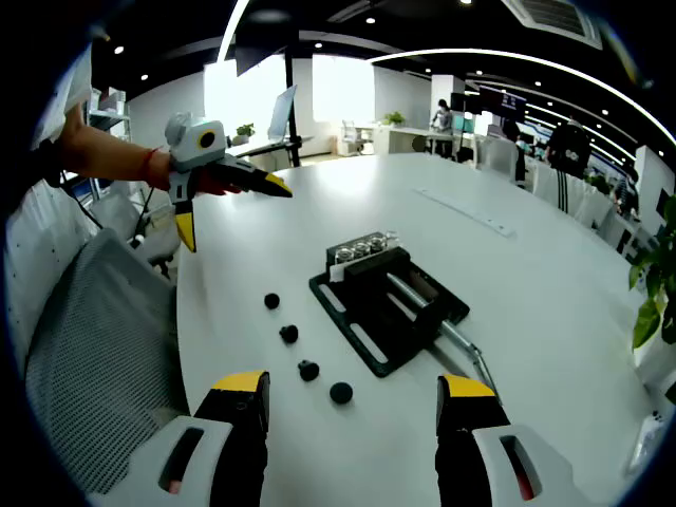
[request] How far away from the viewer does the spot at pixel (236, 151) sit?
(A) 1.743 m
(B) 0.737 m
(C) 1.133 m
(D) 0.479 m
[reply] B
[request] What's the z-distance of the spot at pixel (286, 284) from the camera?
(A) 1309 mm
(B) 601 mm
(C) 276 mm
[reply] C
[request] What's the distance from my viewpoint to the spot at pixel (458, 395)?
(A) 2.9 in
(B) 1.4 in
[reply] A
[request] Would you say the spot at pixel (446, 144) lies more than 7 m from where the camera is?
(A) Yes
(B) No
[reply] B
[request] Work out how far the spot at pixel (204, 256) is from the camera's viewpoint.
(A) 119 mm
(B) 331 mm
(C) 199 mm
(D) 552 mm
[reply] B
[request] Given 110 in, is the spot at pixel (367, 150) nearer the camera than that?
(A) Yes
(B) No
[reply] B
